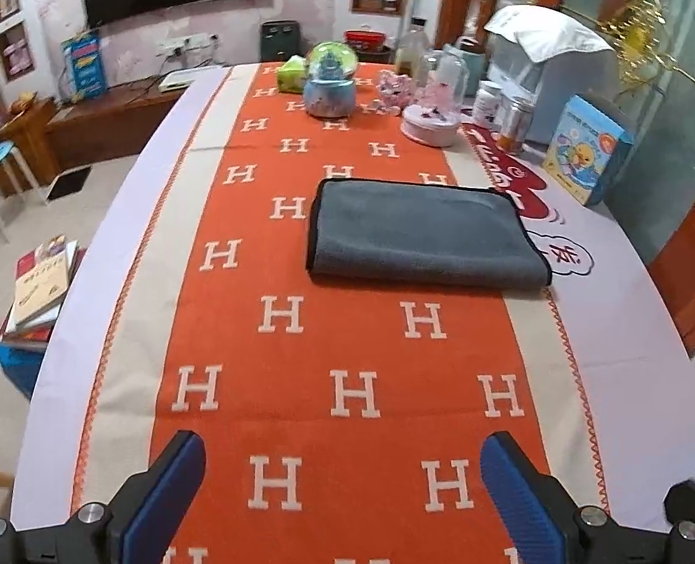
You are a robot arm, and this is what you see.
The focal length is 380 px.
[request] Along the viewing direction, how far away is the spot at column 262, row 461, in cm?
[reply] Depth: 29.4 centimetres.
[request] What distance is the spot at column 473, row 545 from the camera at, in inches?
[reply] 10.0 inches, roughly.
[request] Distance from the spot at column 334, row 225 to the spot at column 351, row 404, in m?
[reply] Looks like 0.221 metres.
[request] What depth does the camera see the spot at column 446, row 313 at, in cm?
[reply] Approximately 41.2 centimetres.
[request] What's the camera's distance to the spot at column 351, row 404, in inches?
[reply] About 13.2 inches.
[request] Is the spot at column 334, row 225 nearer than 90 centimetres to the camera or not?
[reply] Yes
